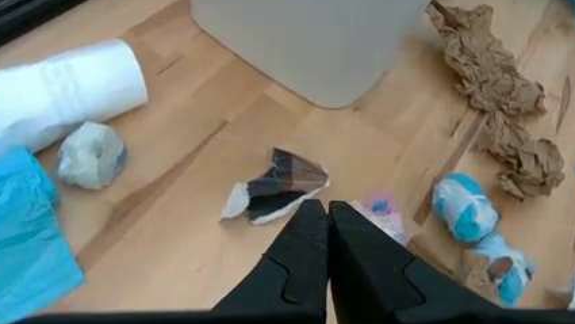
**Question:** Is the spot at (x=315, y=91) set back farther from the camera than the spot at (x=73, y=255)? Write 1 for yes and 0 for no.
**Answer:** 1

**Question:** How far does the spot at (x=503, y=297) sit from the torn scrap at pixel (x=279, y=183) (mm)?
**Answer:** 176

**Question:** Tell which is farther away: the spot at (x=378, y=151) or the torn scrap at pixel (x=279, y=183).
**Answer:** spot at (x=378, y=151)

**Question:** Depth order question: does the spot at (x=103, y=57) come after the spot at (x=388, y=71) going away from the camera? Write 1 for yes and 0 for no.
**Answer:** 0

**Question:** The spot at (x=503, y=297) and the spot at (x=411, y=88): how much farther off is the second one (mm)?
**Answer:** 121

